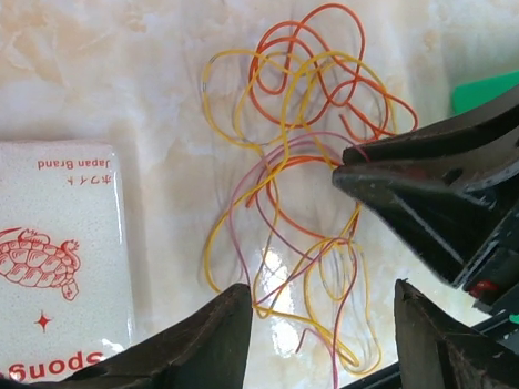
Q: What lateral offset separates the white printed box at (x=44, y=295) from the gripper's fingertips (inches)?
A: left 4.1 in
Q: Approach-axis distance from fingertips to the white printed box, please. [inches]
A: 0.2 in
